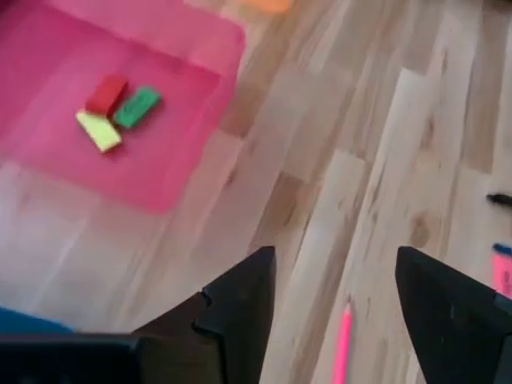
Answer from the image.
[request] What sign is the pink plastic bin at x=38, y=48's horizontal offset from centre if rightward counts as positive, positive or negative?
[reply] Negative
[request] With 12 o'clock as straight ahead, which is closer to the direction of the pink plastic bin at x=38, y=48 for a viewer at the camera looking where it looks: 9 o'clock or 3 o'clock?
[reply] 9 o'clock
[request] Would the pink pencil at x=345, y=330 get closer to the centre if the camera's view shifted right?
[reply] Yes
